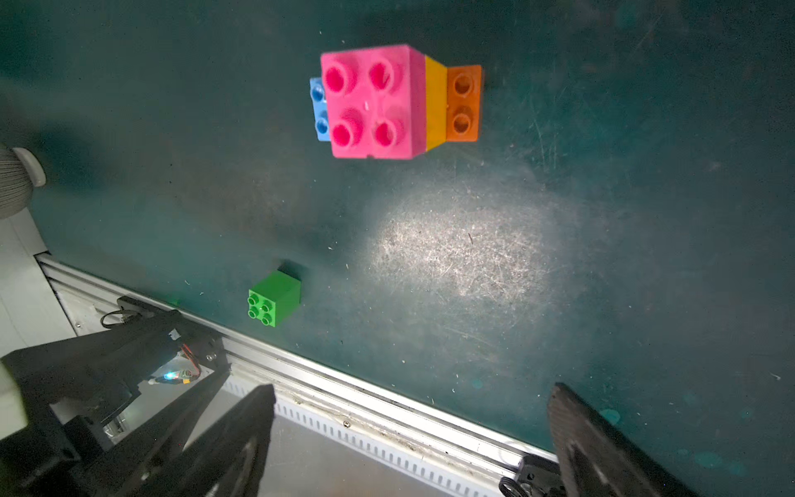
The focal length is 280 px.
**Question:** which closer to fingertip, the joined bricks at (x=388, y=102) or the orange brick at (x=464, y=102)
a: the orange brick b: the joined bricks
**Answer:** b

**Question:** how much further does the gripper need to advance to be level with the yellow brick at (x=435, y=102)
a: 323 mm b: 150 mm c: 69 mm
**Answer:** c

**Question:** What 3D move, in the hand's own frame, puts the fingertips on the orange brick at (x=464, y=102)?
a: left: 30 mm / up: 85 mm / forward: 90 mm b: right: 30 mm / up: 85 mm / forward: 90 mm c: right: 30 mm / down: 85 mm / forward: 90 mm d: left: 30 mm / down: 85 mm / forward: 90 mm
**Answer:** b

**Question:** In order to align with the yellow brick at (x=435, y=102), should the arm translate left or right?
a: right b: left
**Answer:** a

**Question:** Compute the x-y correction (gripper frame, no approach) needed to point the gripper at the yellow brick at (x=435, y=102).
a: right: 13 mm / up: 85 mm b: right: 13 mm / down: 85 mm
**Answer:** a

